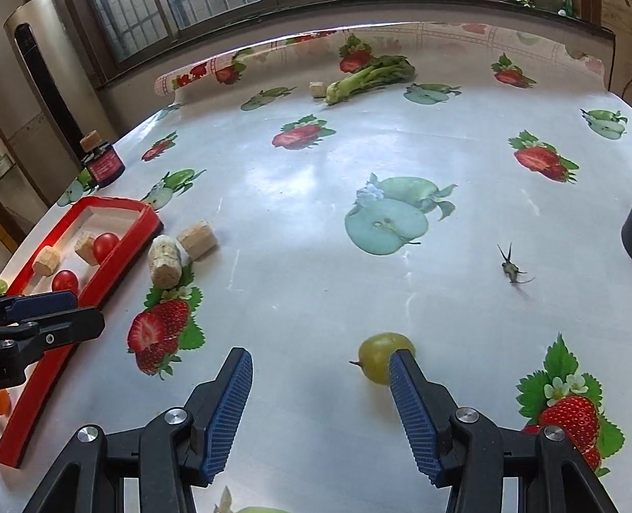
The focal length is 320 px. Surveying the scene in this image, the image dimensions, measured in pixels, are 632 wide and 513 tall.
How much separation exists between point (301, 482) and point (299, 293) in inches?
4.51

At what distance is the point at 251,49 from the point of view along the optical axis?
0.459 meters

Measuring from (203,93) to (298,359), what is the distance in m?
0.622

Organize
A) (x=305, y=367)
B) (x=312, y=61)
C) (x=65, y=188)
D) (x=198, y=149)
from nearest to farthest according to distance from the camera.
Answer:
(x=305, y=367) < (x=198, y=149) < (x=312, y=61) < (x=65, y=188)

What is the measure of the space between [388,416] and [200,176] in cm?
31.3

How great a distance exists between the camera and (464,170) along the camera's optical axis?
0.248 metres

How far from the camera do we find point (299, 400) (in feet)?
0.504

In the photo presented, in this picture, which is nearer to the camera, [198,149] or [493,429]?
[493,429]

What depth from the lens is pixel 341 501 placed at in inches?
4.48

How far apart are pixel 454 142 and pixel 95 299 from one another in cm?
36.4

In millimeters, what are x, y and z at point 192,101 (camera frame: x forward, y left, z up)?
(592, 269, 343)

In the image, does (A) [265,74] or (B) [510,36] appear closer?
(B) [510,36]

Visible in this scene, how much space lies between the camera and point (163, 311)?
21.6cm

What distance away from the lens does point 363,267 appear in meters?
0.202

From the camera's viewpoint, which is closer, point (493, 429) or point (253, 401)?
point (493, 429)

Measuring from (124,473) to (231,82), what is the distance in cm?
66.3

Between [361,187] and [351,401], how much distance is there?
0.172 m

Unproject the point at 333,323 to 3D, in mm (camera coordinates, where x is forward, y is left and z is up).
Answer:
(180, -10, -39)

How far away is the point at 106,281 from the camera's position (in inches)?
9.06

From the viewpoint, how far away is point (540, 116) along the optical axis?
0.296 metres

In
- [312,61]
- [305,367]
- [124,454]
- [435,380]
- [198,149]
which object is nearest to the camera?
[124,454]

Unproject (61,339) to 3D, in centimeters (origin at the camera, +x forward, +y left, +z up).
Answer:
(12.1, 13.4, -4.1)

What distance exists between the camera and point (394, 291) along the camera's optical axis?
18.5cm
